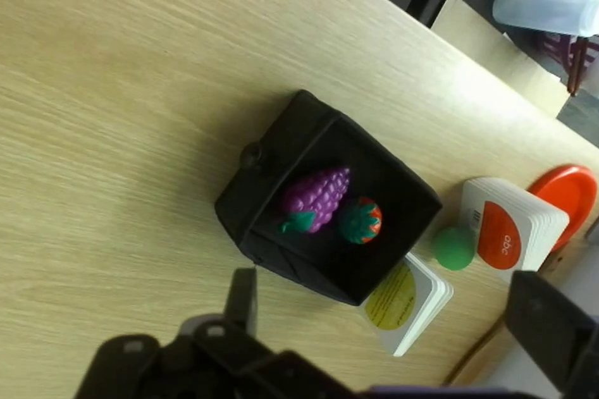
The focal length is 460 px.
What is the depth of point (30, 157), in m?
0.34
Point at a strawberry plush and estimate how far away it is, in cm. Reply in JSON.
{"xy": [369, 220], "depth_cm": 44.7}
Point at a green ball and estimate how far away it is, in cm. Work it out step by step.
Position in the image: (453, 248)
Opposite edges: (431, 248), (475, 248)
Size in the image = 475 - 431 = 44 px
Real size ~ 5.0 cm
Distance = focal length * real size / size in the image = 460 * 5.0 / 44 = 52.3 cm
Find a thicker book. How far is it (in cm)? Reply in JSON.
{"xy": [502, 227], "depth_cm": 50.4}
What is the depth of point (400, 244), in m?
0.47
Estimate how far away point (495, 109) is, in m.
0.50
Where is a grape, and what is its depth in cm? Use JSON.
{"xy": [319, 194], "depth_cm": 41.0}
